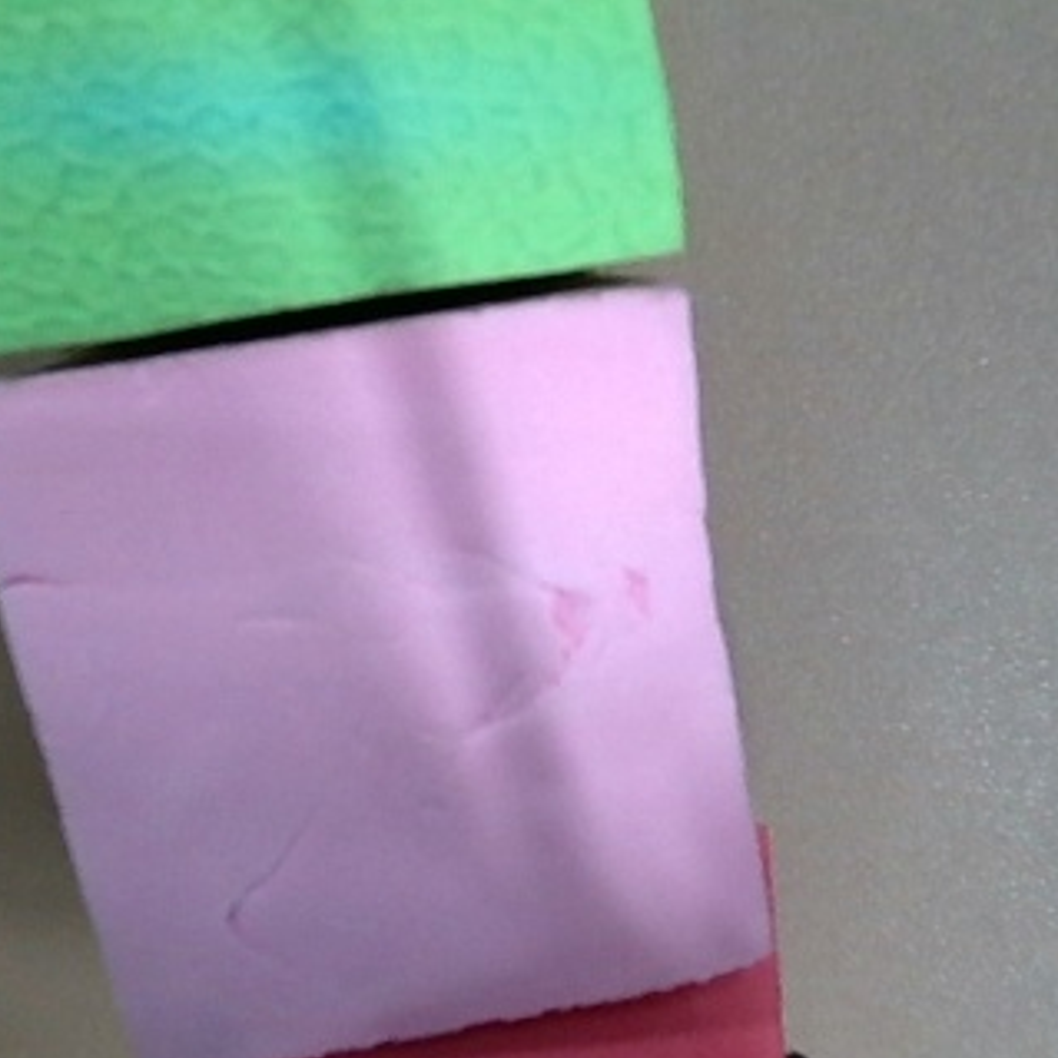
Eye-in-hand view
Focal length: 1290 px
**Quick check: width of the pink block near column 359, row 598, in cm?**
~5.9 cm

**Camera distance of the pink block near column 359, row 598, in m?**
~0.108 m

